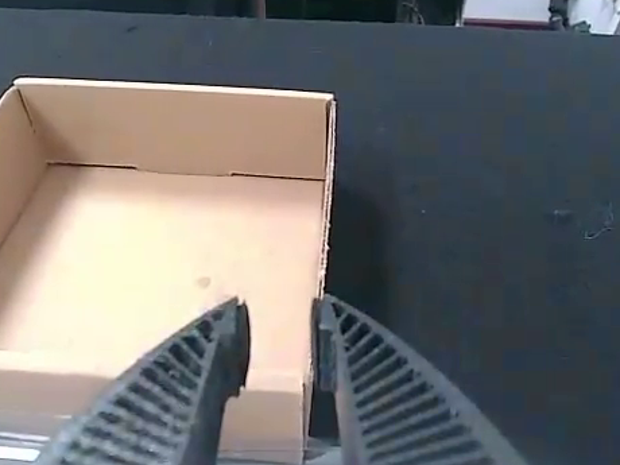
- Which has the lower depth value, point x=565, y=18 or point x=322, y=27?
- Should be point x=322, y=27.
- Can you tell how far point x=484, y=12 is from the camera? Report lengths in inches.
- It's 66.1 inches away.
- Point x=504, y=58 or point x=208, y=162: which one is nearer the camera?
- Closer: point x=208, y=162
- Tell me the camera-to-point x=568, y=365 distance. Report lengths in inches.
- About 9.5 inches.
